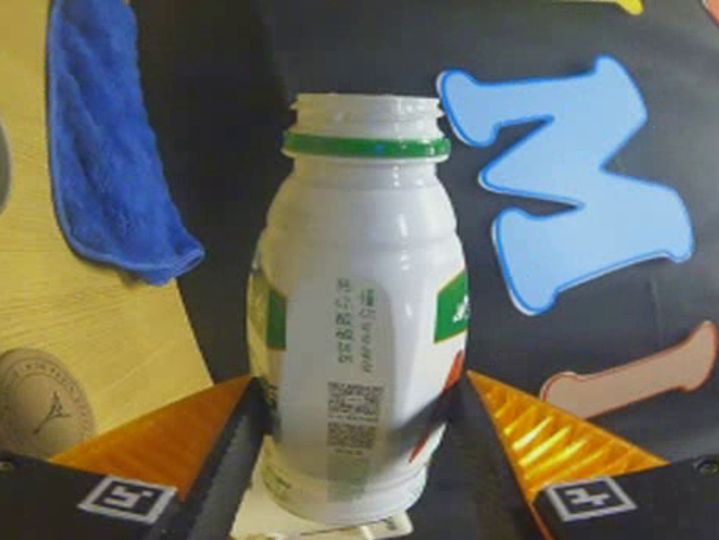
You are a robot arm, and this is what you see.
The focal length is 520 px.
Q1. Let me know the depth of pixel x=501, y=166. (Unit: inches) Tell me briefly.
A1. Maybe 23.3 inches.

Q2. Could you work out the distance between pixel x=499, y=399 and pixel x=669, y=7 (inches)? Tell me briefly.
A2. roughly 35.6 inches

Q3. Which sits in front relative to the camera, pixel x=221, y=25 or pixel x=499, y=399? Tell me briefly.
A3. Pixel x=499, y=399, by the look of it.

